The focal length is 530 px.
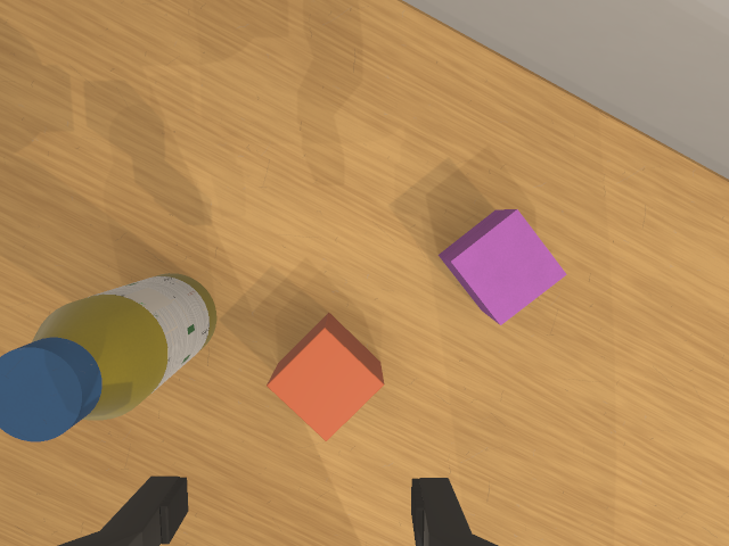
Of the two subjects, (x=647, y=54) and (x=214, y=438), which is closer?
(x=214, y=438)

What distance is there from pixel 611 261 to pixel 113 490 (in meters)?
0.303

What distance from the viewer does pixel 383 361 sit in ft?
0.961

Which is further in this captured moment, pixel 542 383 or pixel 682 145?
pixel 682 145

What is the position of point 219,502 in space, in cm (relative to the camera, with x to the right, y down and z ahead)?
(-8.2, 12.9, 30.1)

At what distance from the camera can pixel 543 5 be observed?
850mm

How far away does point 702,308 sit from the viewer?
0.959 feet

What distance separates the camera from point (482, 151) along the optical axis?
28.1 cm

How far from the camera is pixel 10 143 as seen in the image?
277 mm

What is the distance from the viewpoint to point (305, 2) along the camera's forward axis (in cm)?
27.1

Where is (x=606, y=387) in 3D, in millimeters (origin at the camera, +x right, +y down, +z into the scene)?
(135, 64, 296)

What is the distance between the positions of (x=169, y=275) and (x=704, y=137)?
1.081 meters

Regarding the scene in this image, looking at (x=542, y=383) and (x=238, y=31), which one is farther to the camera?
(x=542, y=383)

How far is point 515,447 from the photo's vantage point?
300 mm

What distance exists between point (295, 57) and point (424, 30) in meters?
0.068

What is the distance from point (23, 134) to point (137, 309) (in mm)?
143

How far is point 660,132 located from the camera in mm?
1090

